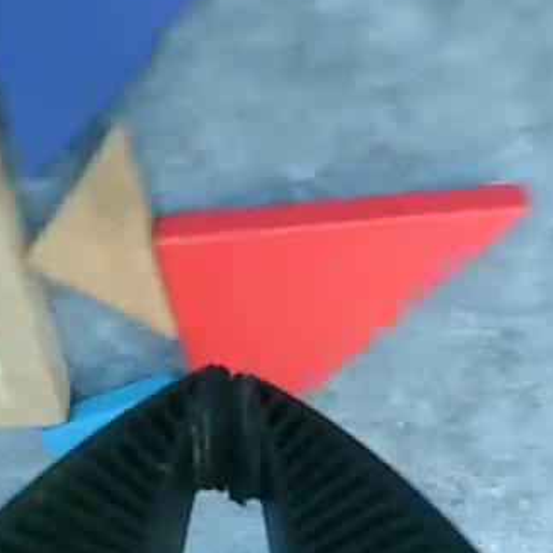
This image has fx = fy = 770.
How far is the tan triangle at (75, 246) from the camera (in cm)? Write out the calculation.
Real span ≈ 2.4 cm
Opposite edges: (27, 258), (150, 230)
Span in the image = sqrt((150 - 27)^2 + (258 - 230)^2) = 126 px
Depth = focal length * real span / span in the image = 770 * 2.4 / 126 = 14.7 cm
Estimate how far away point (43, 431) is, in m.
0.173
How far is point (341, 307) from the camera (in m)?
0.151
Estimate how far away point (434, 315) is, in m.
0.163
